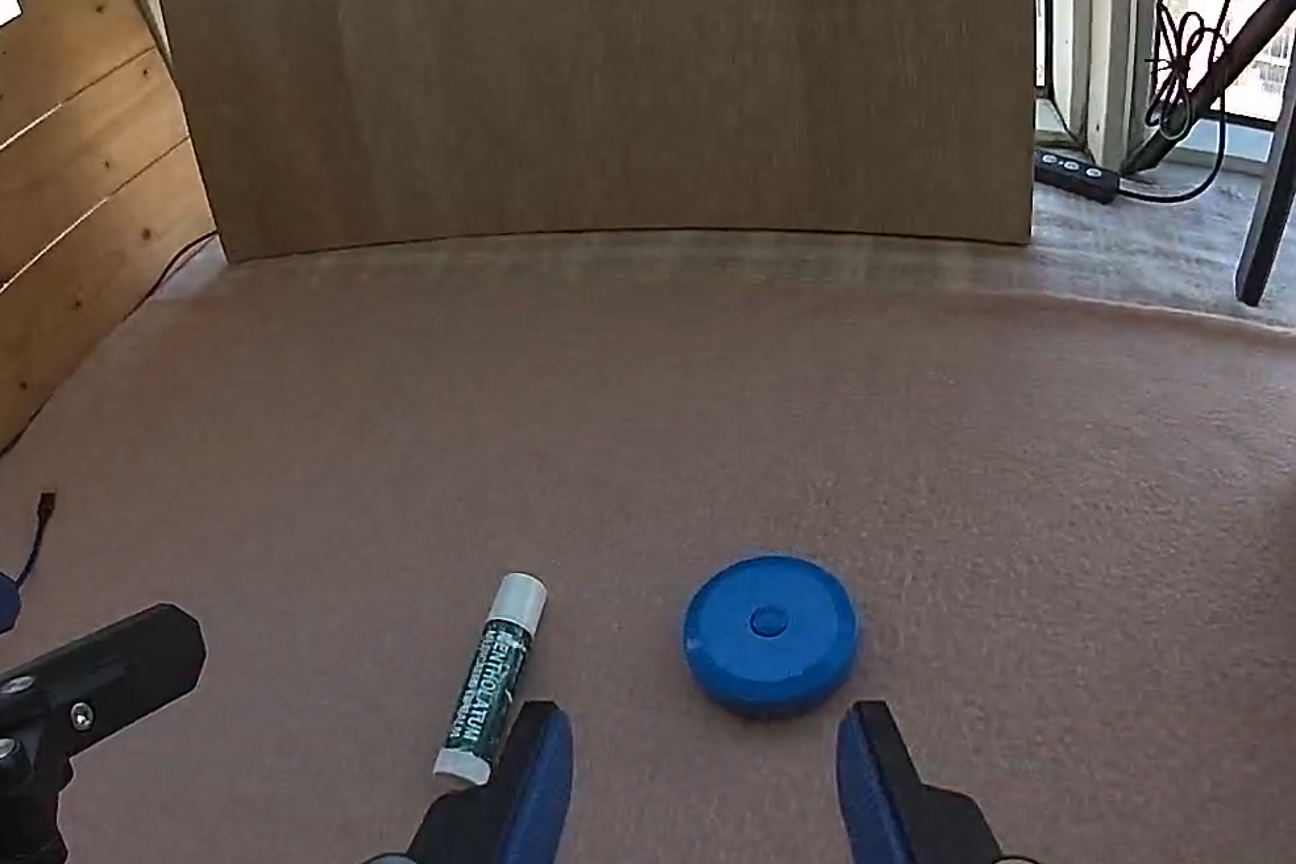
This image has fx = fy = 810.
Measured across, the blue disc at (773, 626) comes to five centimetres.
The blue disc at (773, 626) is at a depth of twenty-three centimetres.
